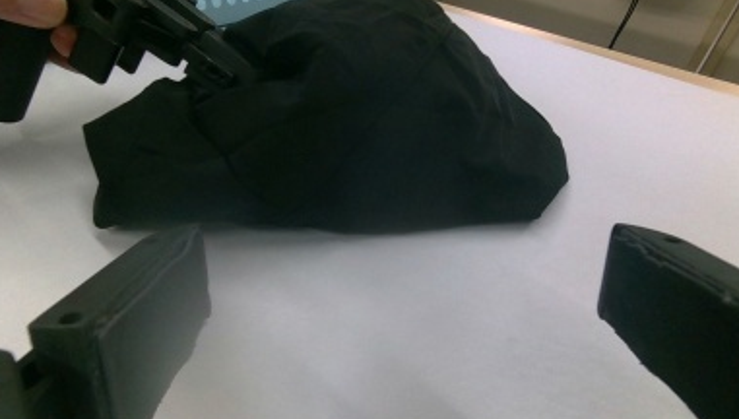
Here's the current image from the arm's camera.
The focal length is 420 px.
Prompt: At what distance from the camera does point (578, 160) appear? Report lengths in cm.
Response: 24.7 centimetres

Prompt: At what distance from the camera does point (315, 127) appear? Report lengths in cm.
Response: 17.0 centimetres

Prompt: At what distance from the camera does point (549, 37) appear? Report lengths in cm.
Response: 47.9 centimetres

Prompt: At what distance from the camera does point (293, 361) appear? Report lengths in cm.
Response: 14.1 centimetres

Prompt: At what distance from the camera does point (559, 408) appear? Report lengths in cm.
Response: 13.4 centimetres

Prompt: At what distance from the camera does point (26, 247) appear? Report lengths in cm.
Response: 17.3 centimetres

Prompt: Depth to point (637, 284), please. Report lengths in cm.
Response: 8.3 centimetres

